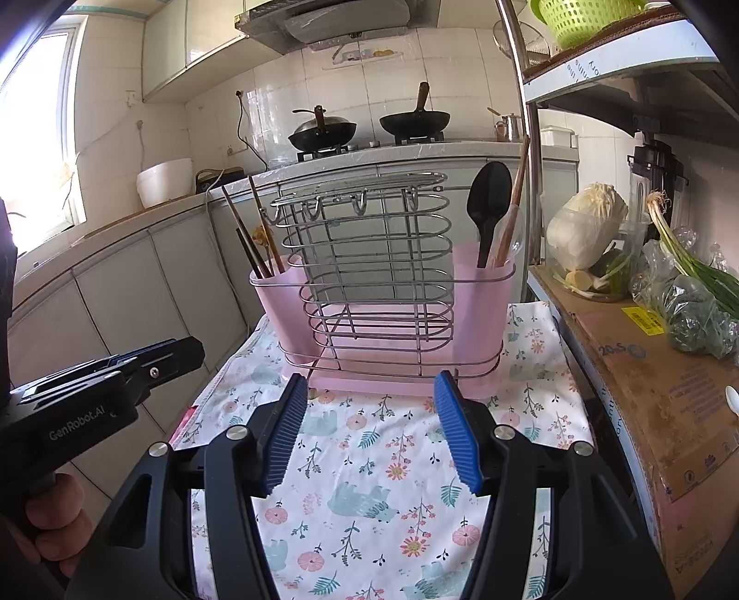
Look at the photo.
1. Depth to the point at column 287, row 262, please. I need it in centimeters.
32.4
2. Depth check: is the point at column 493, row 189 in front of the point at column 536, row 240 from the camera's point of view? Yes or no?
Yes
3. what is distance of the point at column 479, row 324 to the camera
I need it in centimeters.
25.2
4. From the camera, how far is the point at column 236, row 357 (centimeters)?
41.4
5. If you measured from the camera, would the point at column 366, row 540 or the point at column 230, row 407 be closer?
point at column 366, row 540
